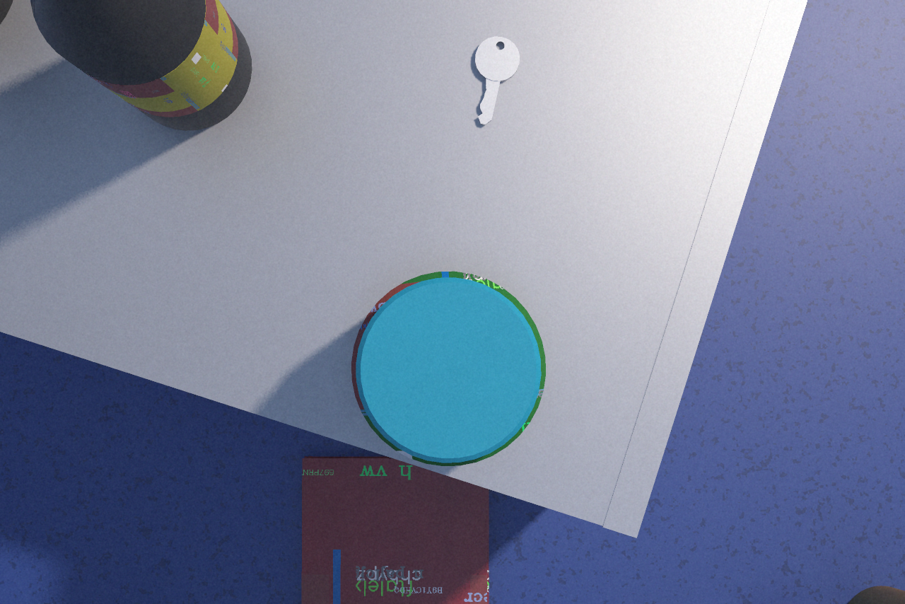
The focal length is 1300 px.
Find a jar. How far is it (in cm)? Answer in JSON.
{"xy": [448, 368], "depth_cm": 51.6}
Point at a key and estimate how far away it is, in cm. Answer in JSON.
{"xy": [495, 71], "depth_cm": 61.0}
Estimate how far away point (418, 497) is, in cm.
85.2
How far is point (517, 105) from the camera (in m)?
0.613
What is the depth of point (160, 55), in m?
0.475
